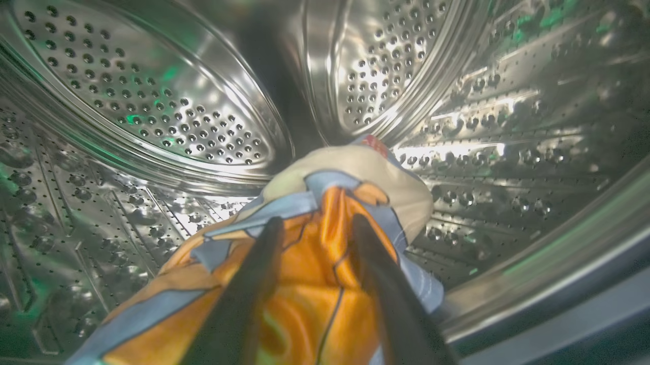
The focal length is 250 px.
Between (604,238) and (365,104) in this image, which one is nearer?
(604,238)

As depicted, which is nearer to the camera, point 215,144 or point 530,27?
point 530,27

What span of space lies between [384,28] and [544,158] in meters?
0.21

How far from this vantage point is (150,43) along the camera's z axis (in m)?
0.24

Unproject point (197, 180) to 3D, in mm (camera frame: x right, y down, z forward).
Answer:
(-173, -20, 333)

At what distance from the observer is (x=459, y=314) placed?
12.9 centimetres

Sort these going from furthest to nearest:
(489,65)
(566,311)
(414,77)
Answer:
(414,77) > (489,65) > (566,311)

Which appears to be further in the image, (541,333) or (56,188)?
(56,188)

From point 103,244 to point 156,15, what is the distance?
0.725 ft

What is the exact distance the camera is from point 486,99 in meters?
0.27

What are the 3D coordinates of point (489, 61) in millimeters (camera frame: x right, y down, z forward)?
(184, -151, 272)

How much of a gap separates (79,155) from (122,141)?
0.159 feet

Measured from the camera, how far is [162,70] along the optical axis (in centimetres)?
26.5

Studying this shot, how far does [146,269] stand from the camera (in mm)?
229

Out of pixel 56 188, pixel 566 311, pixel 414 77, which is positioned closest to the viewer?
pixel 566 311

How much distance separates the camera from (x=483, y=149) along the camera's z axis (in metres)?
0.26

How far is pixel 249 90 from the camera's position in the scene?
291mm

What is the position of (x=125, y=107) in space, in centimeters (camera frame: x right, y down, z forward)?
(-23.5, -10.3, 28.0)

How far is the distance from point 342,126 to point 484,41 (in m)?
0.19

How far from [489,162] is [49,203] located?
418 millimetres

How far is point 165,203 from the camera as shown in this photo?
29.3cm

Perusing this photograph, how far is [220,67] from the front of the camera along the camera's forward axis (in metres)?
0.27

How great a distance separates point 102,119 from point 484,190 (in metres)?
0.42
